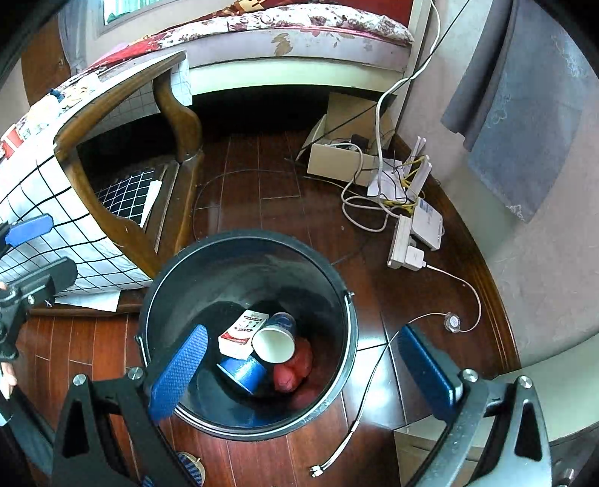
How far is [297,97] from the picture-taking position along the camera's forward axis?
76.9 cm

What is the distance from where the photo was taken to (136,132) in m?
0.59

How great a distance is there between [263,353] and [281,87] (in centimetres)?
83.6

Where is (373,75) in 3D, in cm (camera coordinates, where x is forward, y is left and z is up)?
(61.1, -25.0, 58.1)

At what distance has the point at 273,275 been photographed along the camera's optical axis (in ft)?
1.14

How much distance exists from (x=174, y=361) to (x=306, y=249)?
8.37 inches

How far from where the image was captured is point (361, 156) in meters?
0.64

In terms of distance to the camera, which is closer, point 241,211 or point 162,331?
point 162,331

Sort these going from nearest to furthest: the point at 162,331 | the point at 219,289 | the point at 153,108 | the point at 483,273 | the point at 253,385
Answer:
the point at 162,331 < the point at 253,385 < the point at 219,289 < the point at 483,273 < the point at 153,108

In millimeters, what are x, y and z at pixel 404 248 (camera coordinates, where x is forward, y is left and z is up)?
(517, -251, -9)

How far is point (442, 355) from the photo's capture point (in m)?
0.07

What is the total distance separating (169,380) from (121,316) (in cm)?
54.3

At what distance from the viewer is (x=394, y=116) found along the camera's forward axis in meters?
0.75

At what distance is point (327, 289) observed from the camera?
264 millimetres

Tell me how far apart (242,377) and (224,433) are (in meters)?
0.14

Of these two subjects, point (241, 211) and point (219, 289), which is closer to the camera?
point (219, 289)

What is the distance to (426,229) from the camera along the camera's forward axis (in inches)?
22.67
